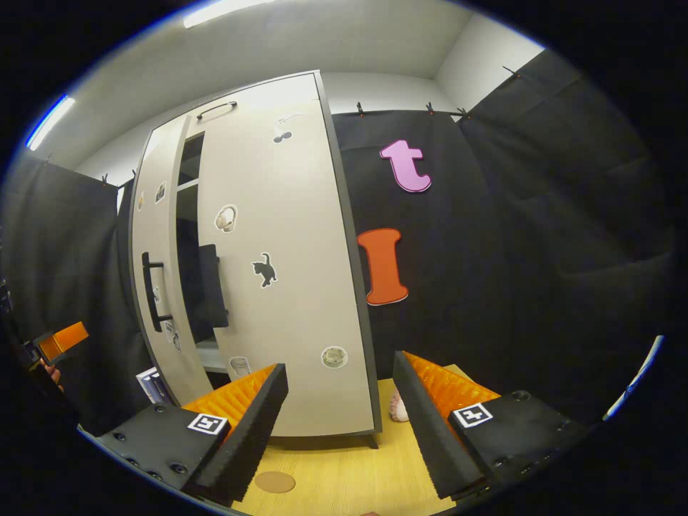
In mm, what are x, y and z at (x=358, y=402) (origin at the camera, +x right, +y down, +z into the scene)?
(32, 309, 354)

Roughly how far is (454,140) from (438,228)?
1.733ft

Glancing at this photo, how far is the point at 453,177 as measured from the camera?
2.847 feet

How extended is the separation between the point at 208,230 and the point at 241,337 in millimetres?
233

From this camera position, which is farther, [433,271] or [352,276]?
[433,271]

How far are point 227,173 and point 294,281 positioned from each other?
0.912 feet

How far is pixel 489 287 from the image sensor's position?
0.825 m

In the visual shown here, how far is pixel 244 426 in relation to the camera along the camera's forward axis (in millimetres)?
63

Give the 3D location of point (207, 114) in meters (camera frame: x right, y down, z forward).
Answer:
(-0.345, -0.429, 0.403)

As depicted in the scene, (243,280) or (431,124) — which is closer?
(243,280)

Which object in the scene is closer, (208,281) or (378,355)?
(208,281)

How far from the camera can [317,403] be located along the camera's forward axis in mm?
352

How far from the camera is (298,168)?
0.383 metres

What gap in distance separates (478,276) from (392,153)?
701 mm

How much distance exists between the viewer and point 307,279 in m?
0.366

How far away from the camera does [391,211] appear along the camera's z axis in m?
0.884

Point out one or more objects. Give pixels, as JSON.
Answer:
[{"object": "brown round disc", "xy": [274, 481]}, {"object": "wooden table", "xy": [345, 466]}, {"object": "small box", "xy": [146, 385]}]

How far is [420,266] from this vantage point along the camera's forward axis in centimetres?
87.0
